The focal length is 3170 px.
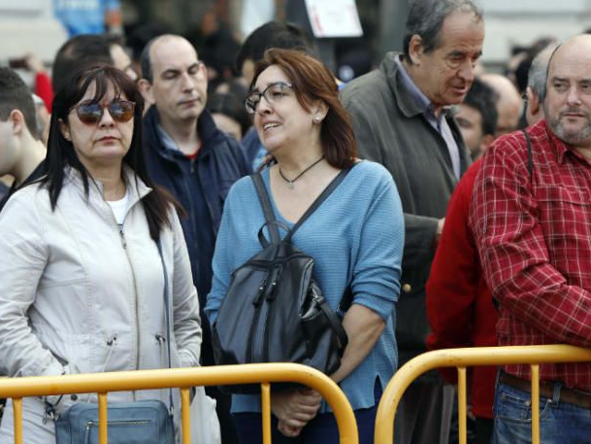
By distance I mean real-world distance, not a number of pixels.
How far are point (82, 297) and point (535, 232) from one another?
138 cm

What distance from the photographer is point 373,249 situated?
9898 mm

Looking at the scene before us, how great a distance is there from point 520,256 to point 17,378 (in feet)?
5.26

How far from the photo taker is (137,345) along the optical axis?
9.75 metres

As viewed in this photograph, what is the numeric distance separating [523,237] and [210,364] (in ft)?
10.3

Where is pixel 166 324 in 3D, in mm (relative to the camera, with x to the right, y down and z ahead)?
(-406, 320, 9961)

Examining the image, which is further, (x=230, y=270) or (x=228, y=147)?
(x=228, y=147)

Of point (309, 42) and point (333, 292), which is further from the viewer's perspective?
point (309, 42)

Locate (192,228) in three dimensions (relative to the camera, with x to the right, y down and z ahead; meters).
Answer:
(-0.39, 0.03, 12.03)

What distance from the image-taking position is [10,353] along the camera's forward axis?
9.47 meters

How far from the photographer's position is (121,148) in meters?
10.0

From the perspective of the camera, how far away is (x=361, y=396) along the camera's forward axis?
9.91 meters

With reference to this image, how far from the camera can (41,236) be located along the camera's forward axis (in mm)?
9673

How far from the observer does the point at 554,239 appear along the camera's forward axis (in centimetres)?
956

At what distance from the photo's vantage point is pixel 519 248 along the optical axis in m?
9.43

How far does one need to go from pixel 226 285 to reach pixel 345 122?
69 cm

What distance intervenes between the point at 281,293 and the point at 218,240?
76 centimetres

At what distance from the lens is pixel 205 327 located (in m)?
12.1

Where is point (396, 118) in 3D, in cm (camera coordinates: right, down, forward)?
(37, -38, 1155)

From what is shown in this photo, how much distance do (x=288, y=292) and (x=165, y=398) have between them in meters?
0.61

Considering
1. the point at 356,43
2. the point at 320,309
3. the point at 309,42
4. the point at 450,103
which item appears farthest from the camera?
the point at 356,43

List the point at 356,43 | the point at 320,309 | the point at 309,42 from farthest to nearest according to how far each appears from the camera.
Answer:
the point at 356,43, the point at 309,42, the point at 320,309
